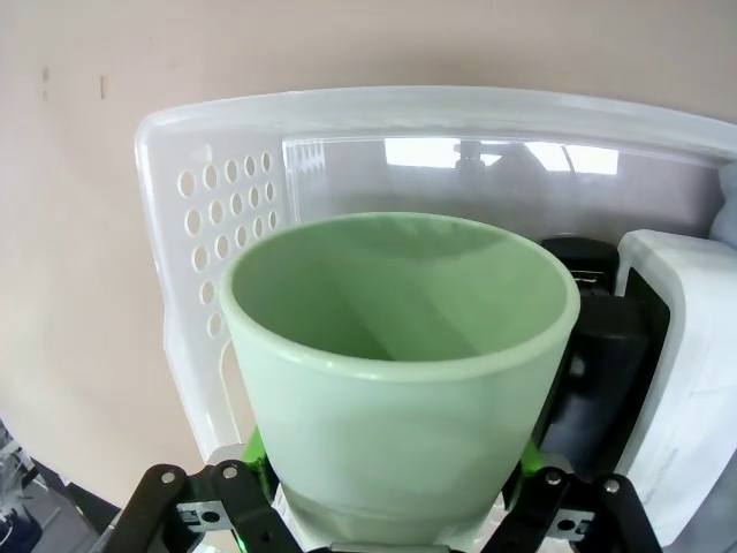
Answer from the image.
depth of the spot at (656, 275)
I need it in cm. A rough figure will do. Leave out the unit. 11
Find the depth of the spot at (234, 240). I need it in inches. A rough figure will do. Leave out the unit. 6
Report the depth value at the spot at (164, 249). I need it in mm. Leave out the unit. 114
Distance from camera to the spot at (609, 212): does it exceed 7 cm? Yes
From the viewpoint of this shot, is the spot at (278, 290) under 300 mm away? Yes
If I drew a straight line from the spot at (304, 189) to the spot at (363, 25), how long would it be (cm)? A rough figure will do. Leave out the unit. 7
